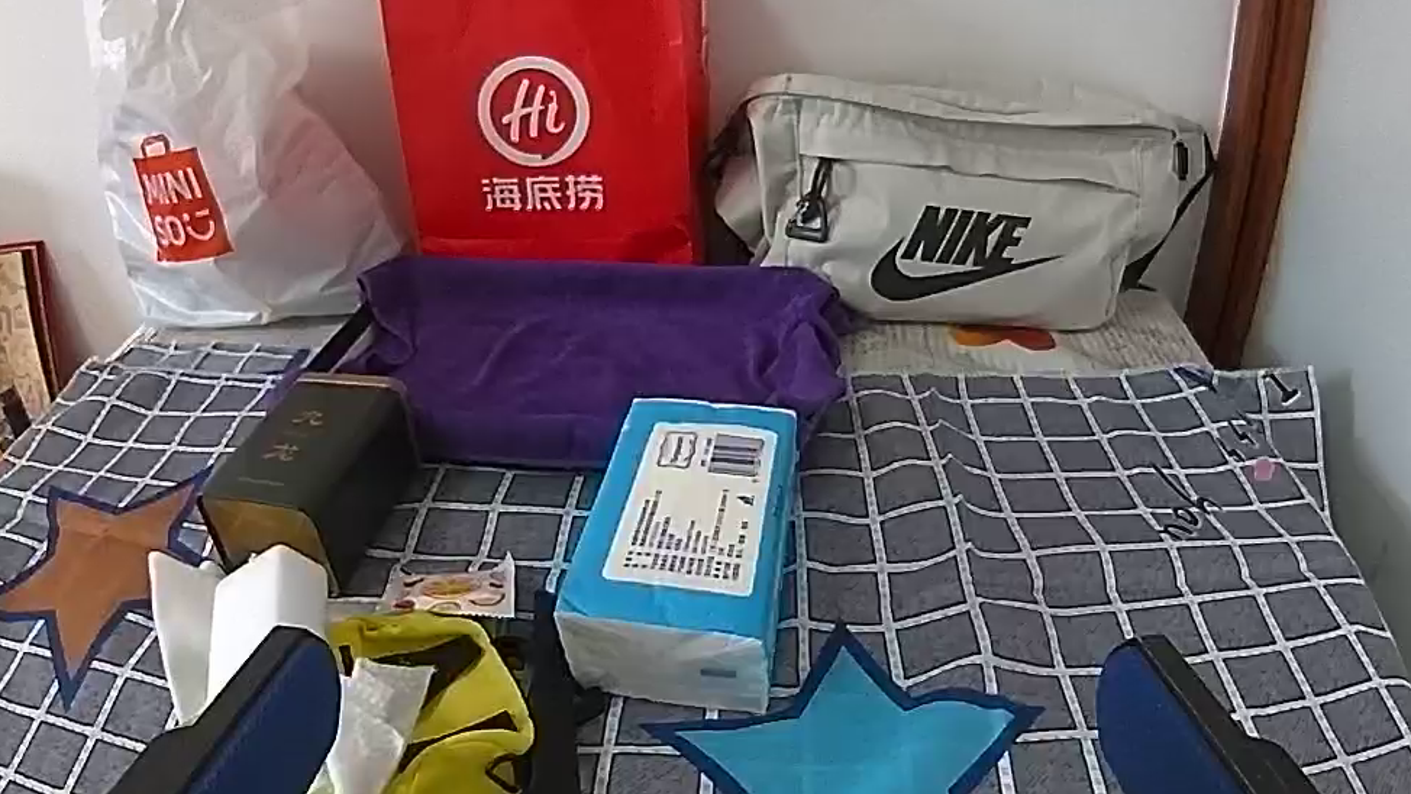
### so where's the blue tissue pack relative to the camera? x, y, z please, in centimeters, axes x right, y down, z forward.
(-2.0, 8.6, 36.6)

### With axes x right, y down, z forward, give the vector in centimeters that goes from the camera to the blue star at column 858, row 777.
(5.7, 16.4, 34.0)

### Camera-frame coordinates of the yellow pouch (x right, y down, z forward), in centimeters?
(-9.9, 15.1, 31.2)

